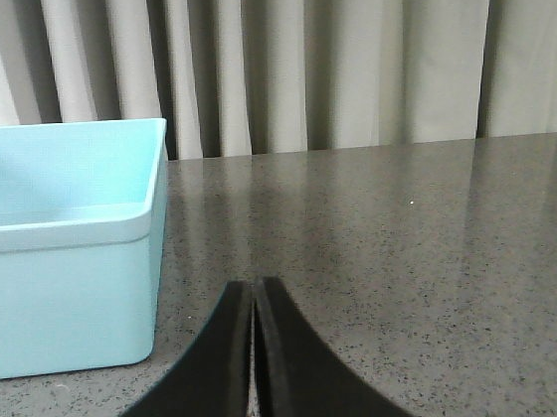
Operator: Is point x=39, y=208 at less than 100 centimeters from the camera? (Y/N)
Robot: Y
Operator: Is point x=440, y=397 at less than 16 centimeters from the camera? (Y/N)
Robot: N
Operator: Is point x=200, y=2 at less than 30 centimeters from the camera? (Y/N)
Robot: N
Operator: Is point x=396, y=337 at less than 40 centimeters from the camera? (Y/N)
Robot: Y
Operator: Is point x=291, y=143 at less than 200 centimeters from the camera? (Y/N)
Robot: Y
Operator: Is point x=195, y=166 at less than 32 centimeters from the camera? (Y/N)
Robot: N
